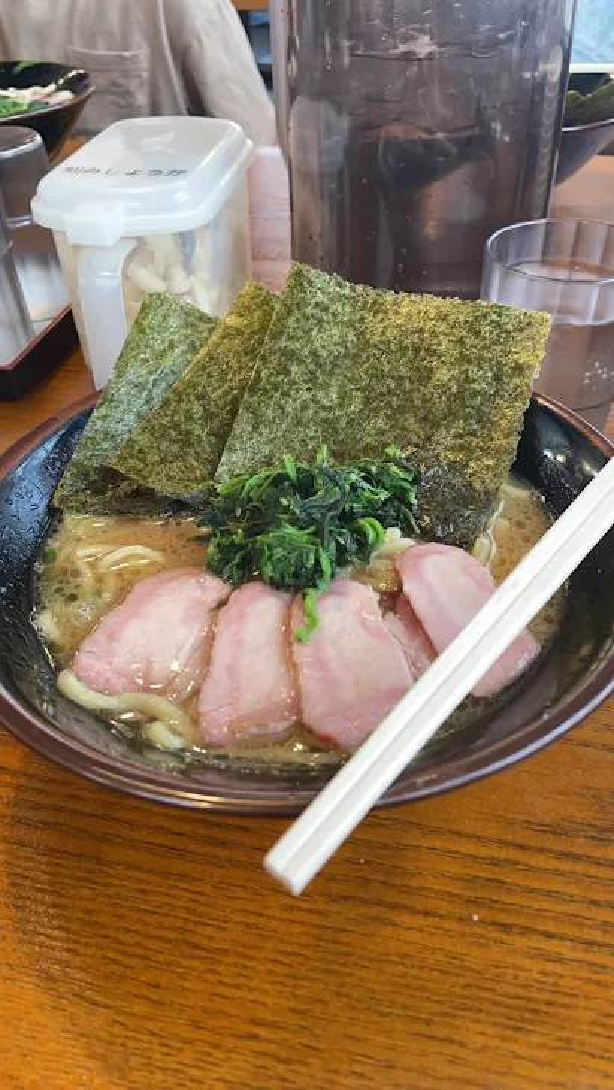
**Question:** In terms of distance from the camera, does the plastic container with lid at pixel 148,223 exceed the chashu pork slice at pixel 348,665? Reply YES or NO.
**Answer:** YES

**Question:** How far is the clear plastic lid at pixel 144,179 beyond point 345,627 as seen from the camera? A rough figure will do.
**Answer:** It's 137 mm farther away.

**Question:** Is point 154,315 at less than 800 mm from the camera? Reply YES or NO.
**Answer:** YES

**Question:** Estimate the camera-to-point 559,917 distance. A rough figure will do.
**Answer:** Looks like 291 mm.

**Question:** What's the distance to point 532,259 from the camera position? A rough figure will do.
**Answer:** The depth is 450 mm.

